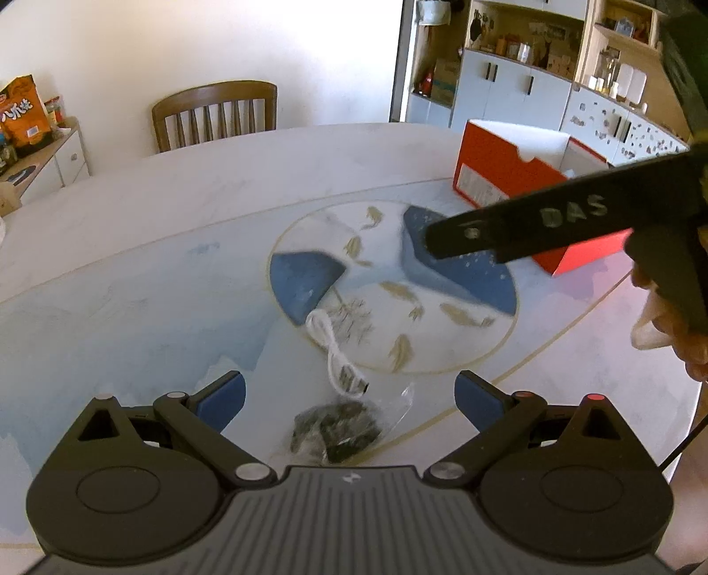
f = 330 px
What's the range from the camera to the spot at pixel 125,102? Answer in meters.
Somewhere near 0.798 meters.

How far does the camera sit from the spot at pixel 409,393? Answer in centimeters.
About 22.3 centimeters from the camera.

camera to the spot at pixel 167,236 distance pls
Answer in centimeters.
About 33.0 centimeters.

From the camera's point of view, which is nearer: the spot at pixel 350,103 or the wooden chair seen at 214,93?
The wooden chair seen at 214,93 is the nearer one.

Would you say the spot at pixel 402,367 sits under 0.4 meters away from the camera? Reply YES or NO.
YES

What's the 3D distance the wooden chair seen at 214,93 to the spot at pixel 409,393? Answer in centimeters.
Around 117.1 centimeters, point to point.

